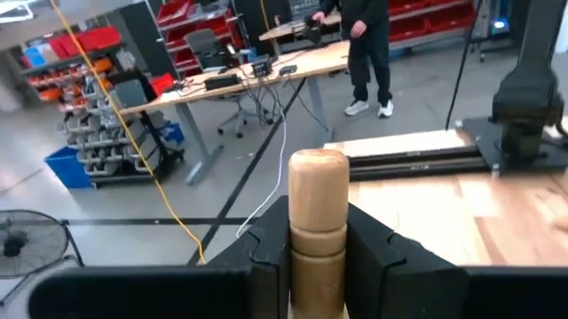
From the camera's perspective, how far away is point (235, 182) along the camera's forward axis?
2403mm

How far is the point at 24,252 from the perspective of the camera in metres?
1.86

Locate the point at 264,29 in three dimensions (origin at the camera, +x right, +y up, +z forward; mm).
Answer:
(-351, 2085, 4500)

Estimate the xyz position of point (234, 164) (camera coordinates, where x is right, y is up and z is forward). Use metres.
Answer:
(-0.481, -0.022, 2.682)

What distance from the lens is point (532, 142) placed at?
49.6cm

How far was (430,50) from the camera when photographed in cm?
408.7

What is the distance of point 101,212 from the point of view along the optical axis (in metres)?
2.53

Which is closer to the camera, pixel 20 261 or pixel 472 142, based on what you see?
pixel 472 142

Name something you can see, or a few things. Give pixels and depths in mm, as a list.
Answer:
- person (368, 44): 2241 mm

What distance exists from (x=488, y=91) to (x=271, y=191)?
2234 millimetres

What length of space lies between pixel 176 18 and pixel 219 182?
10.807 ft

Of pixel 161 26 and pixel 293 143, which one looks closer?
pixel 293 143

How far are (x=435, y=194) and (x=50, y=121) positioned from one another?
6.64m

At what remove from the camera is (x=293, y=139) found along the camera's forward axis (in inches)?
109.83

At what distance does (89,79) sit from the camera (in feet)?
7.43

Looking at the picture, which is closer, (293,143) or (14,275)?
(14,275)

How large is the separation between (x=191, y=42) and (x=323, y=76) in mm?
2063

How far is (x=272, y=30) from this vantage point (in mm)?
4346
